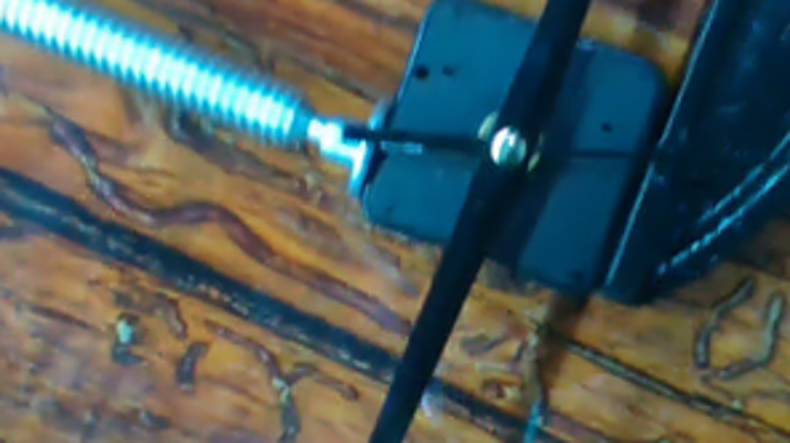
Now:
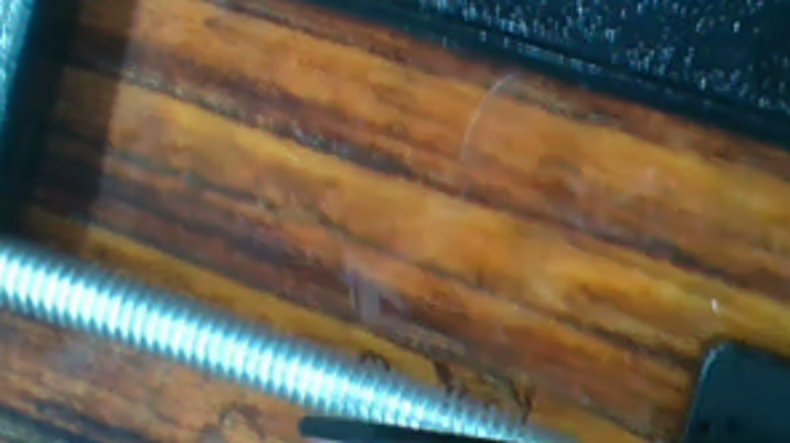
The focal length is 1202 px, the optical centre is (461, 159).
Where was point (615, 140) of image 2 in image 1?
out of view
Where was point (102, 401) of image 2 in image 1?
out of view
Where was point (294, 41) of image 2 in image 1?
out of view
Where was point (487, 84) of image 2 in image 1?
out of view
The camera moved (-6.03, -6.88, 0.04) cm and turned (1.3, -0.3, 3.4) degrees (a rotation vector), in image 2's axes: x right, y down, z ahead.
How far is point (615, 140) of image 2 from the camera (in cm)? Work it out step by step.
Match in image 1: out of view, so can't triangulate
Depth ≈ 27.4 cm
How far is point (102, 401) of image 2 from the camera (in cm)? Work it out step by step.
Match in image 1: out of view, so can't triangulate
Depth ≈ 29.2 cm
